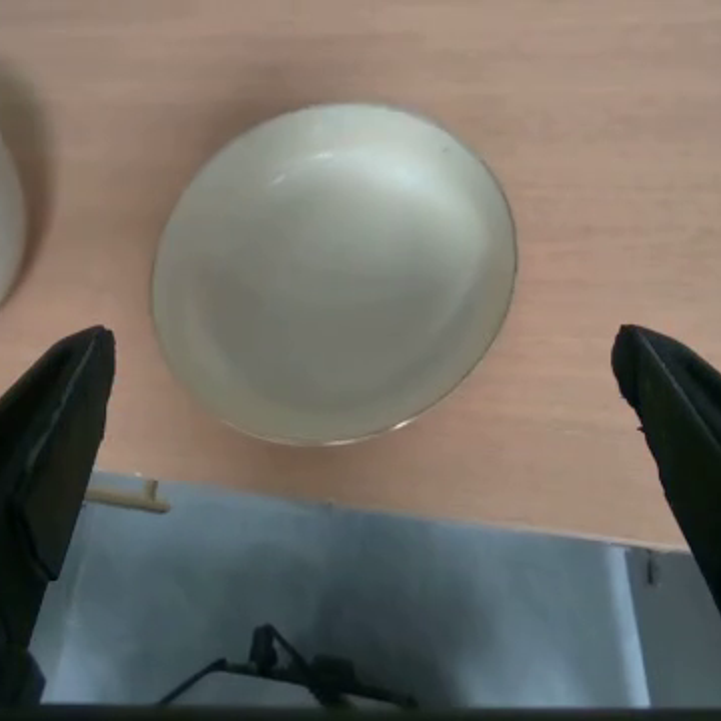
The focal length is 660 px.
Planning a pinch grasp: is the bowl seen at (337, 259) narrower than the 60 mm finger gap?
Nope
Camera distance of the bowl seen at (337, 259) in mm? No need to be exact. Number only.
255
